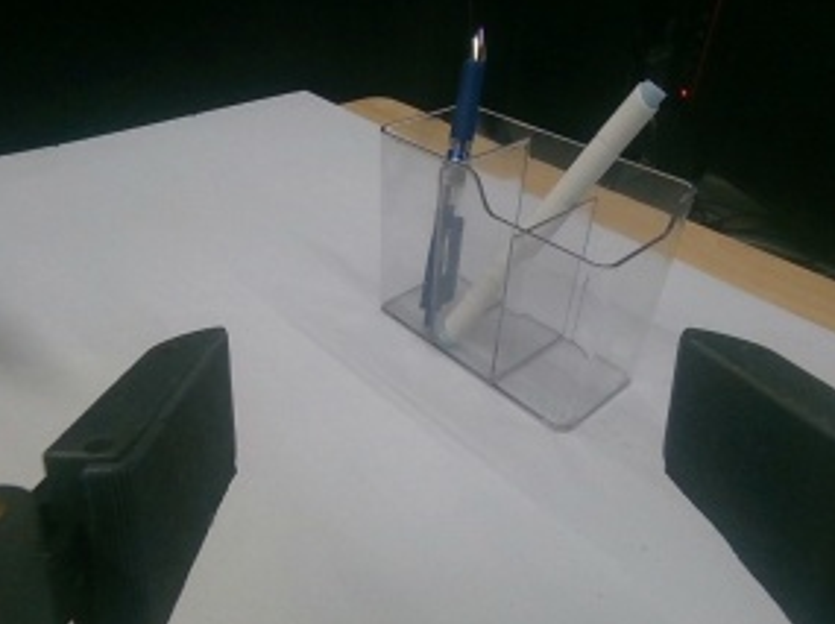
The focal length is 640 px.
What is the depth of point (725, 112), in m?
1.807
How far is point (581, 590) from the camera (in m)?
0.221
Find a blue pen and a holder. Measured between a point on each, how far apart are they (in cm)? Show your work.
Blue pen: at (446, 227), depth ≈ 28.2 cm
Holder: at (525, 294), depth ≈ 26.2 cm
Difference across the image ≈ 4.3 cm
Depth difference = 28.2 − 26.2 = 2.0 cm
Distance = √(difference across the image² + depth difference²) = √(4.3² + 2.0²) = 4.7 cm
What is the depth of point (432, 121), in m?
0.314
